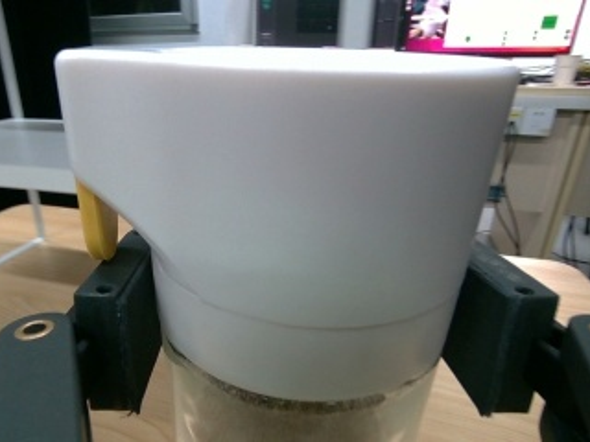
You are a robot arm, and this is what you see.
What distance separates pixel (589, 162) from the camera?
1328 mm.
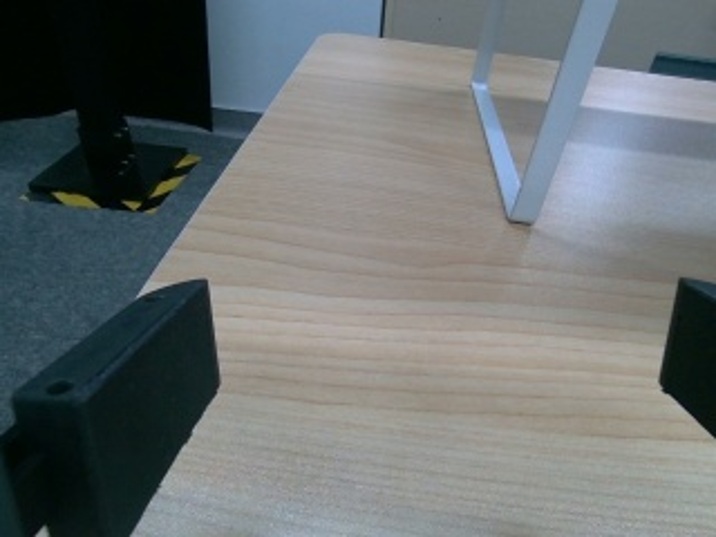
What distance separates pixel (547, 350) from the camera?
121 mm.
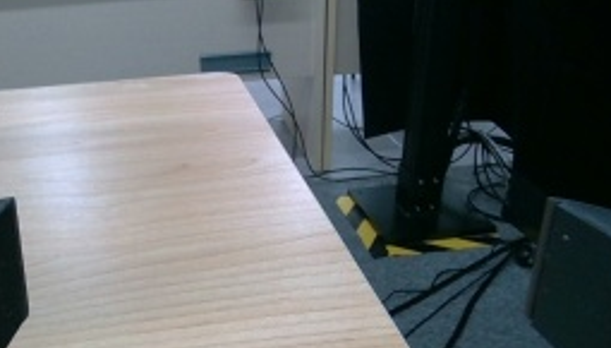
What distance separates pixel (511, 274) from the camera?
1256 mm.
